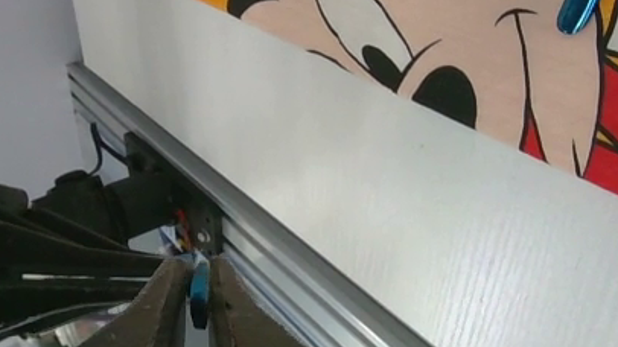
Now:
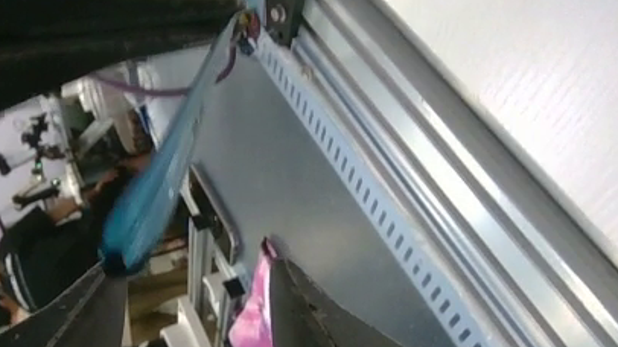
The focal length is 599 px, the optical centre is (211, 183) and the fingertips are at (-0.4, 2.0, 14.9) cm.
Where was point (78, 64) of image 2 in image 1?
[45, 300]
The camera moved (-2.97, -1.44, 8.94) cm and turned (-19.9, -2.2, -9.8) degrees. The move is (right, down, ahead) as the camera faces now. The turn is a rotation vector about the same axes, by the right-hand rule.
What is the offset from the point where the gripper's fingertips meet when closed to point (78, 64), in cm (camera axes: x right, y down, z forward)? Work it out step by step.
Same point in image 1: (45, 300)
Lens distortion: small
Corrected for the turn = (45, 300) rotated by (19.9, 2.2, 9.8) degrees = (70, 63)
Parallax in x = 70 - 78 = -8 px, too small to triangulate
Estimated depth ≈ 15.9 cm
Right of the camera = (x - centre x) * depth / focal length = (78 - 211) * 15.9 / 599 = -3.5 cm
Down from the camera = (y - centre y) * depth / focal length = (64 - 183) * 15.9 / 599 = -3.2 cm
Offset = (right, down, depth) - fingertips = (-3.5, -3.2, 15.9) - (-0.4, 2.0, 14.9) = (-3.1, -5.2, 1.0) cm
Between the fingers? no
